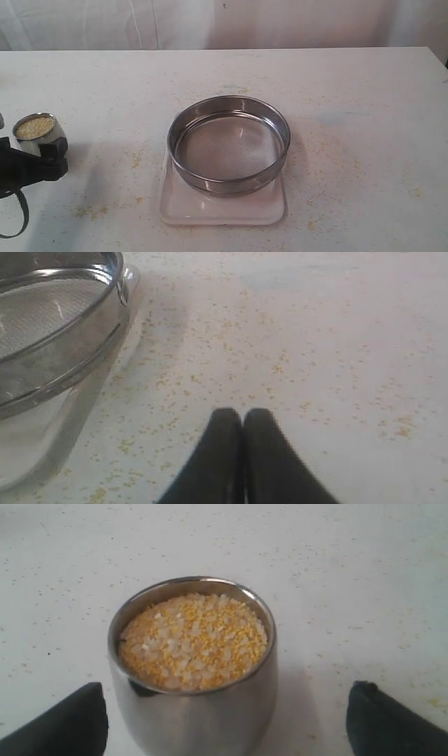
To be in line with the sieve @ 0,323, the fingertips should slide 20.3 cm left.
The axial distance from the jaws to the sieve @ 0,323 is 33.5 cm.
